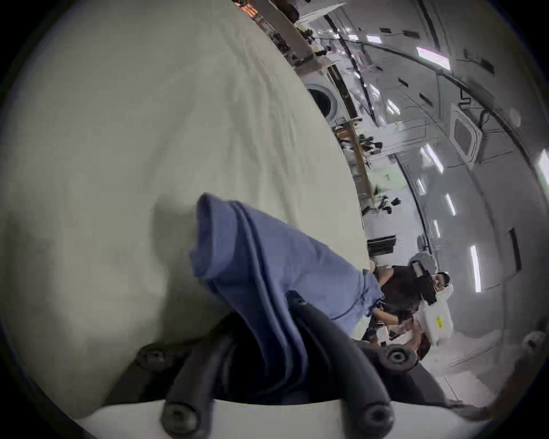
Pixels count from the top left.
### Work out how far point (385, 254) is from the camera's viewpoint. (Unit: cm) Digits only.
597

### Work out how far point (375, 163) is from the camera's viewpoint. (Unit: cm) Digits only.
577

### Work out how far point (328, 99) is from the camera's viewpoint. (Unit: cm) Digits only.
114

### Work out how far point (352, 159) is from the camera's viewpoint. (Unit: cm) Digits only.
428

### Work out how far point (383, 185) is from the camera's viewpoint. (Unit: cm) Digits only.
445

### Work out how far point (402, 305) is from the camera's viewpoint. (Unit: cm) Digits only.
94

